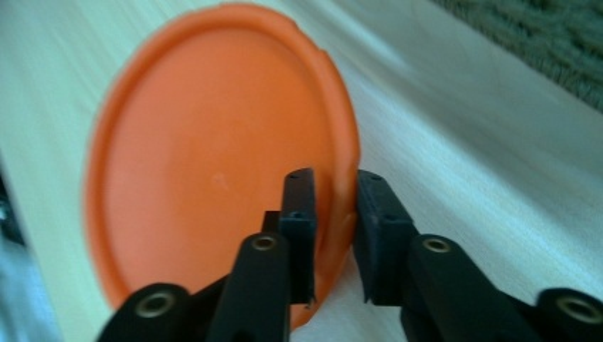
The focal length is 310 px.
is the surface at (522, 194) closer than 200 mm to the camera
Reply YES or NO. YES.
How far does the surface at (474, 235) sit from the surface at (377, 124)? 58 mm.
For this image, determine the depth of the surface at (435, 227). 119 mm.
